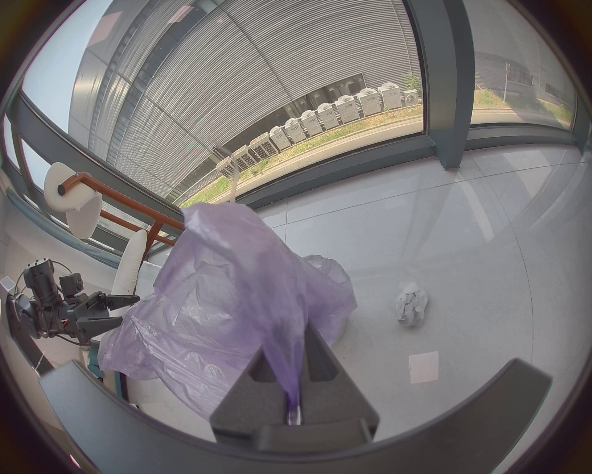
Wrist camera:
### What's the camera's distance to the spot at <322, 249> in millimeters?
523

### The spot at <427, 293> — depth in millimeters?
319

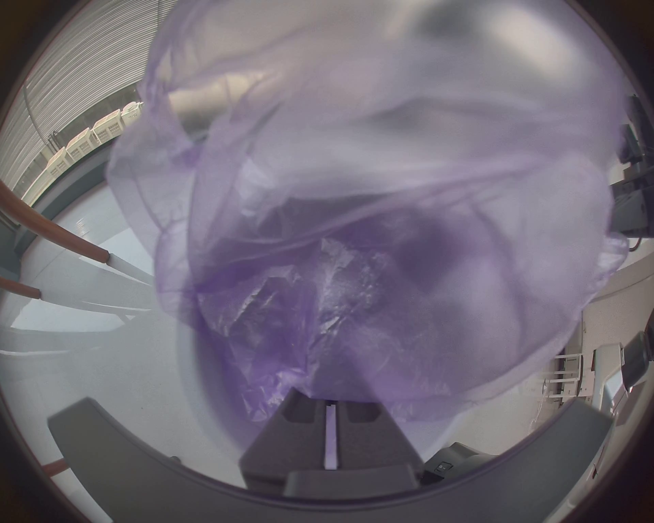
### What's the camera's distance to the spot at <227, 406> in millimeters?
209

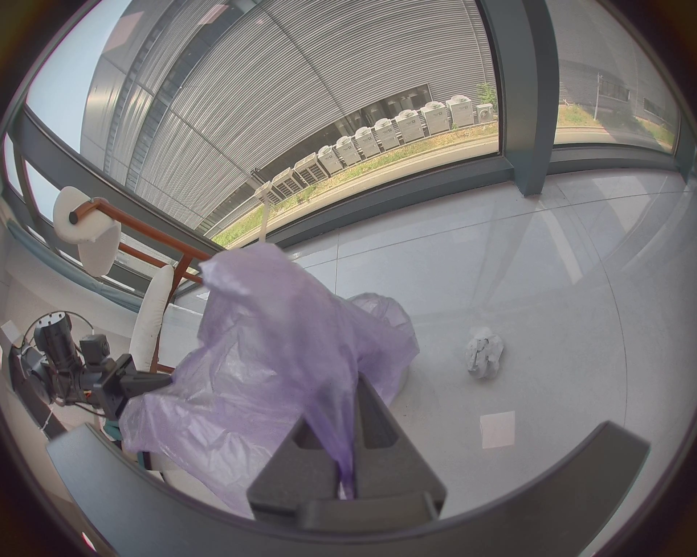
### What's the camera's distance to the spot at <477, 390> in millimeters?
309

